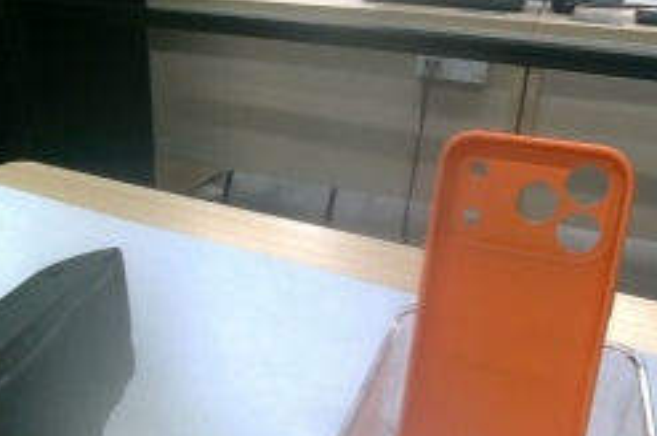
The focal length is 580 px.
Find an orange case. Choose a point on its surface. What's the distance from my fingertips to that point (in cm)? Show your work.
Where the fingertips would meet: pixel (395, 274), depth ≈ 11.2 cm
Orange case: pixel (517, 277), depth ≈ 23.8 cm
Ahead = object depth - fingertip depth = 23.8 - 11.2 = 12.6 cm
Right of the fingertips ≈ 6.0 cm
Down from the fingertips ≈ 1.1 cm
Straight-line distance = √(ahead² + right² + down²) = √(12.6² + 6.0² + 1.1²) = 14.0 cm
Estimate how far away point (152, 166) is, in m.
1.430
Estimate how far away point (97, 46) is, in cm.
130.8
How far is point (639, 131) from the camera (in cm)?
129.7
